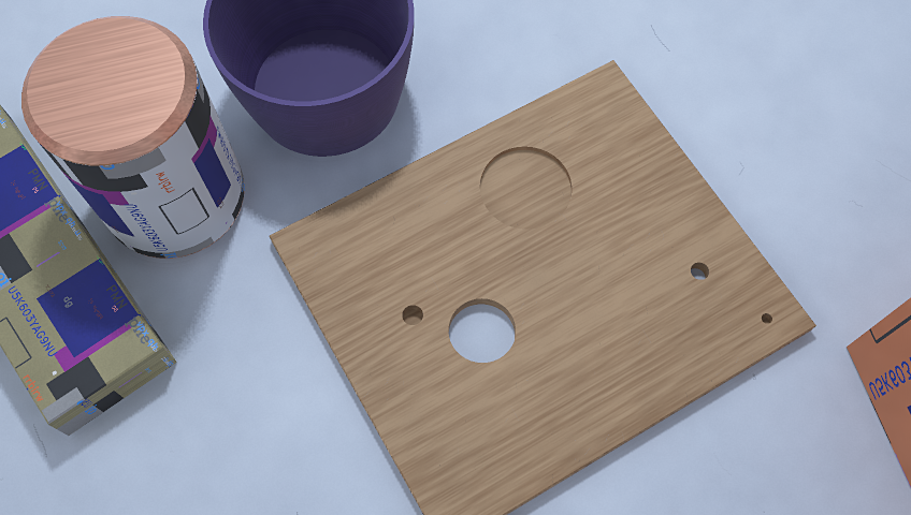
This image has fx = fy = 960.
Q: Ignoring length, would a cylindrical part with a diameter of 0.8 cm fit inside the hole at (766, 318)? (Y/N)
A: N
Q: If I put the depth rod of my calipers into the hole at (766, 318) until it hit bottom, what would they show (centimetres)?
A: 0.5
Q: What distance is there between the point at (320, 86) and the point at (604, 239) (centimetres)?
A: 17.7
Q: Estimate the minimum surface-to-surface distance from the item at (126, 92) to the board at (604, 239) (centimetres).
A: 2.1
